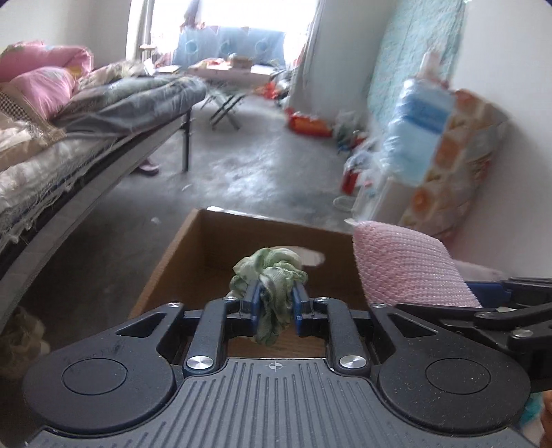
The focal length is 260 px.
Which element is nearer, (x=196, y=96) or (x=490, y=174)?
(x=490, y=174)

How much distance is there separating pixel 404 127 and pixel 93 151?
101.4 centimetres

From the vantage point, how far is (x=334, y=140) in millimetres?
2175

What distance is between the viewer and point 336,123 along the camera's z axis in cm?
217.1

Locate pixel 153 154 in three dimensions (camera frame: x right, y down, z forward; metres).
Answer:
(-0.797, -0.467, 1.479)

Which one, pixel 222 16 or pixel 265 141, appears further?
pixel 222 16

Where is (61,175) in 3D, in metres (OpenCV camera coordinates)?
(-0.478, -0.117, 0.416)

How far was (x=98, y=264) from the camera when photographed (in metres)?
0.802

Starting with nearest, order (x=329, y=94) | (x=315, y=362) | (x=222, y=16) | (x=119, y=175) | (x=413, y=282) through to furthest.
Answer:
1. (x=315, y=362)
2. (x=413, y=282)
3. (x=119, y=175)
4. (x=329, y=94)
5. (x=222, y=16)

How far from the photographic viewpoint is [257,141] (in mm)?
1872

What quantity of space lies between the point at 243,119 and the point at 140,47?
160.5 centimetres

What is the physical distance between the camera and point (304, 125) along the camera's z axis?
2125mm

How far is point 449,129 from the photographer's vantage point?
608 mm

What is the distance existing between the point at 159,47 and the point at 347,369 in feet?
12.168

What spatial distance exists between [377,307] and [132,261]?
96.2 cm

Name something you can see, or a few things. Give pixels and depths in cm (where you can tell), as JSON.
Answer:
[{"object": "open cardboard box", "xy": [179, 261], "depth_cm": 29.5}, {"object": "green scrunchie", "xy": [271, 275]}]

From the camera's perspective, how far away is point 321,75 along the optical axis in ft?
6.795

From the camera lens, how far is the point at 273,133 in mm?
2061
